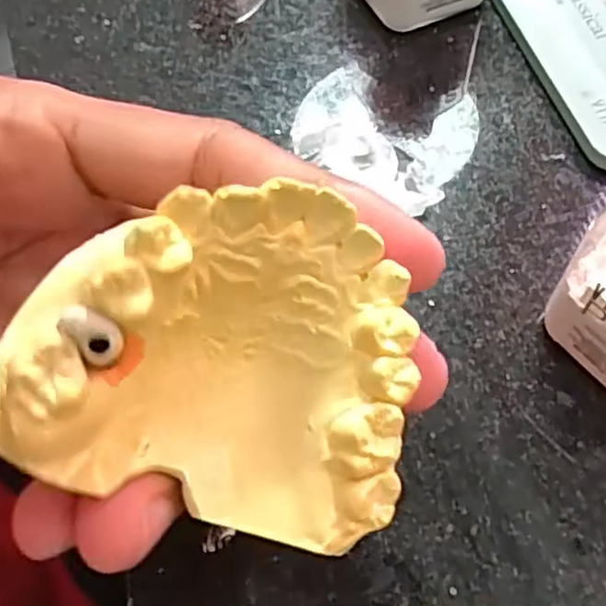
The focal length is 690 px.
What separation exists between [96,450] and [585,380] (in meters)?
0.118

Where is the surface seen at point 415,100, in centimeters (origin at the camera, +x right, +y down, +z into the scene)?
(3.6, -6.4, 21.1)

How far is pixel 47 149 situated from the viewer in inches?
4.92

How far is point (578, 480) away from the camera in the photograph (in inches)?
6.16

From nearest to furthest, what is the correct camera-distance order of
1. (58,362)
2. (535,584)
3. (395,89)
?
(58,362) → (535,584) → (395,89)

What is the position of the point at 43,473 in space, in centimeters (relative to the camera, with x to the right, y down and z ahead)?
(-3.3, 2.1, 9.4)

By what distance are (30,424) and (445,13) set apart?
0.189m

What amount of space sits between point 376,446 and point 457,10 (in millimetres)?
174

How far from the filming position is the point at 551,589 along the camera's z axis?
0.147 metres

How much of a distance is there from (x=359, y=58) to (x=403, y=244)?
0.433 feet

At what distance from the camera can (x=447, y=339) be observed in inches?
6.89

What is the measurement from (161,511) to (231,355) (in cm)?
2.5

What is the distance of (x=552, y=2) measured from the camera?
218 mm

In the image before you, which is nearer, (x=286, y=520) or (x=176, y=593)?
(x=286, y=520)

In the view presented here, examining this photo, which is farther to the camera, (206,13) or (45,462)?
(206,13)

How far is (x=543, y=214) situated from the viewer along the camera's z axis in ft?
0.621

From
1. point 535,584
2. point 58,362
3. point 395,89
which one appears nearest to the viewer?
point 58,362

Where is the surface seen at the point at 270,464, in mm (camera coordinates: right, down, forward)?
(-5, 25, 111)

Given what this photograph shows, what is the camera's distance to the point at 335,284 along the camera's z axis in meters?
0.107

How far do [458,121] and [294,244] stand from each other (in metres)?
0.120

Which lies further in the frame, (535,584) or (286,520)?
(535,584)

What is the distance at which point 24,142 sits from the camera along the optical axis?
0.404ft

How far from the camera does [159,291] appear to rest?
96mm
